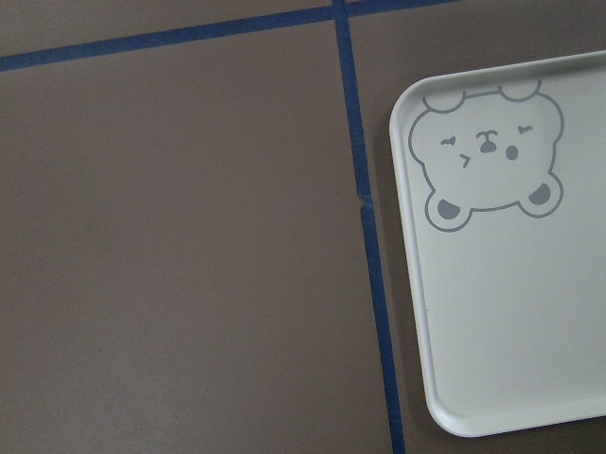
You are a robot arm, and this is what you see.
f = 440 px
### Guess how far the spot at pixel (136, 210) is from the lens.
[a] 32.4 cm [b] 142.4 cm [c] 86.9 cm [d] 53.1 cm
[a]

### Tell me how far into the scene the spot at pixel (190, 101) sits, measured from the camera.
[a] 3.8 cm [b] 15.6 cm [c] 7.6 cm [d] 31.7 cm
[d]

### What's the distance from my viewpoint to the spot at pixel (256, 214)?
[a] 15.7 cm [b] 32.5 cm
[b]

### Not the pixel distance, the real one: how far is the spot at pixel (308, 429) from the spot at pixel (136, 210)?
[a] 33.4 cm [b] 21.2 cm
[b]

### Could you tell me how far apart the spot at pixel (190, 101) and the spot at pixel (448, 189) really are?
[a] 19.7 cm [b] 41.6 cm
[a]

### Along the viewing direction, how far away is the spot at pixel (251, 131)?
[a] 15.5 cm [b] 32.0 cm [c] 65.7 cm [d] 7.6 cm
[b]

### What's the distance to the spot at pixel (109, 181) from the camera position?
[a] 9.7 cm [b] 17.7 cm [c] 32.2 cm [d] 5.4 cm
[c]

